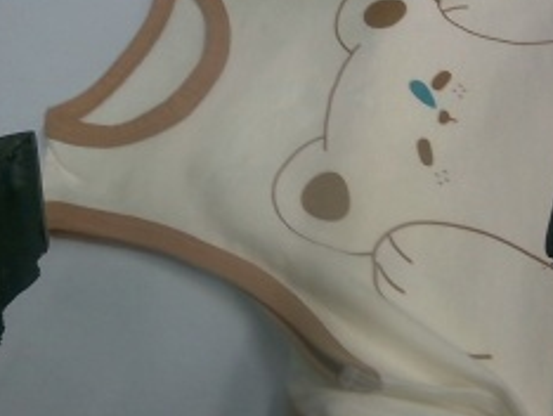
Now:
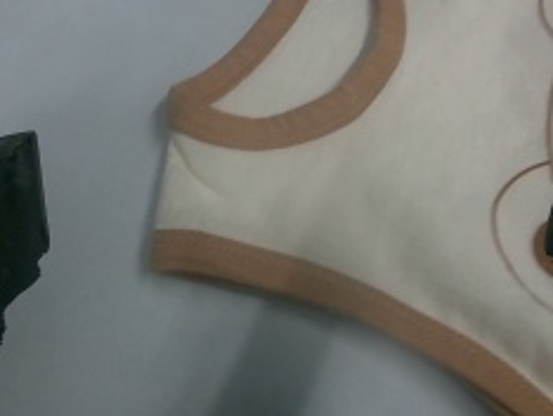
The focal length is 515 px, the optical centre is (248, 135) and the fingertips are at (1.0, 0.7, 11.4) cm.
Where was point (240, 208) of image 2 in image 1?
[94, 186]
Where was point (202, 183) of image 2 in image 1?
[68, 171]
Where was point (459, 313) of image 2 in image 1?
[239, 243]
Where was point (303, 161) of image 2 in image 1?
[142, 152]
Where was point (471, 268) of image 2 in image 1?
[249, 212]
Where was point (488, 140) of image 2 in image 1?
[280, 126]
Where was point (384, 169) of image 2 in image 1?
[200, 152]
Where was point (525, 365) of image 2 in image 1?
[279, 272]
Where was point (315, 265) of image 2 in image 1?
[144, 220]
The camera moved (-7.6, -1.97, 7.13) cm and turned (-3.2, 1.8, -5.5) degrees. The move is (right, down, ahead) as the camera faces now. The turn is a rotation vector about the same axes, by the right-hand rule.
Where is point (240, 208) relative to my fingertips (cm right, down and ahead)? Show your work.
Same point in image 1: (94, 186)
Lens distortion: small
Corrected for the turn = (94, 186) rotated by (3.2, -1.8, 5.5) degrees = (74, 142)
Shift in x = 74 - 240 = -166 px
Pixels from centre = 74 - 248 = -174 px
Depth = (focal length × move right - pixels from centre × move ahead) / shift = (515 × (-7.6) - (-174) × 7.13) / (-166) = (-3914 - (-1240.62)) / (-166) = -2673.38 / (-166) = 16.1 cm
Right of the camera = (x - centre x) × depth / focal length = (240 - 248) × 16.1 / 515 = -0.3 cm
Down from the camera = (y - centre y) × depth / focal length = (208 - 135) × 16.1 / 515 = 2.3 cm
Offset = (right, down, depth) - fingertips = (-0.3, 2.3, 16.1) - (1.0, 0.7, 11.4) = (-1.3, 1.6, 4.7) cm
Is that point where the fingertips would close? no
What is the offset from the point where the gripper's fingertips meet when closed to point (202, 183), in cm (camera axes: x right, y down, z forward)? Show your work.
Same point in image 1: (68, 171)
Lens distortion: small
Corrected for the turn = (68, 171) rotated by (3.2, -1.8, 5.5) degrees = (49, 124)
Shift in x = 49 - 202 = -153 px
Pixels from centre = 49 - 248 = -199 px
Depth = (focal length × move right - pixels from centre × move ahead) / shift = (515 × (-7.6) - (-199) × 7.13) / (-153) = (-3914 - (-1418.87)) / (-153) = -2495.13 / (-153) = 16.3 cm
Right of the camera = (x - centre x) × depth / focal length = (202 - 248) × 16.3 / 515 = -1.5 cm
Down from the camera = (y - centre y) × depth / focal length = (183 - 135) × 16.3 / 515 = 1.5 cm
Offset = (right, down, depth) - fingertips = (-1.5, 1.5, 16.3) - (1.0, 0.7, 11.4) = (-2.5, 0.8, 4.9) cm
Is that point where the fingertips would close? no
